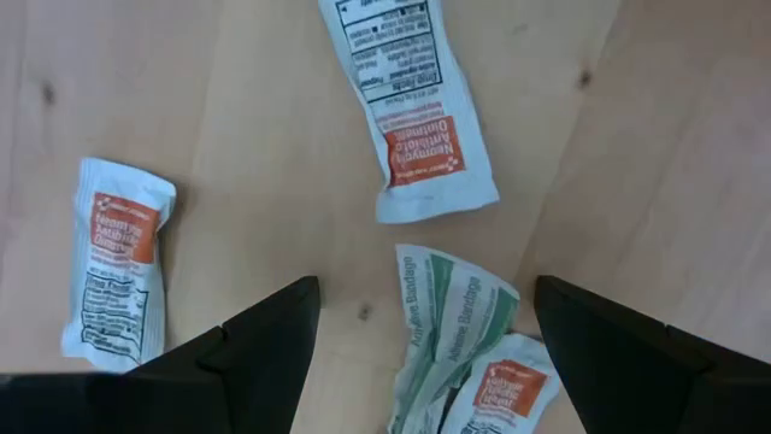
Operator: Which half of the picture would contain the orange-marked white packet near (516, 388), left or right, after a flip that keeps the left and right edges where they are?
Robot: right
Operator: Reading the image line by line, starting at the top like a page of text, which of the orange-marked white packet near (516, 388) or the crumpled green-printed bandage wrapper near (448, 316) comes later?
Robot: the orange-marked white packet
